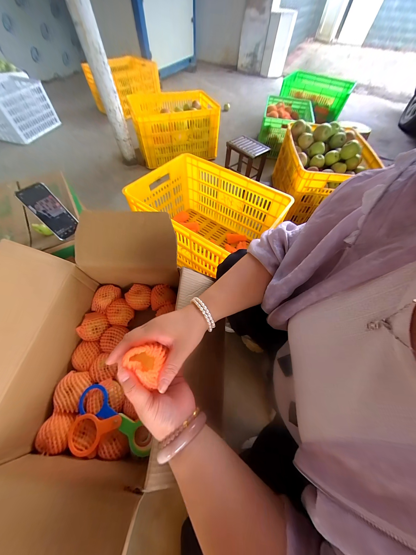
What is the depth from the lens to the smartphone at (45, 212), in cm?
50.9
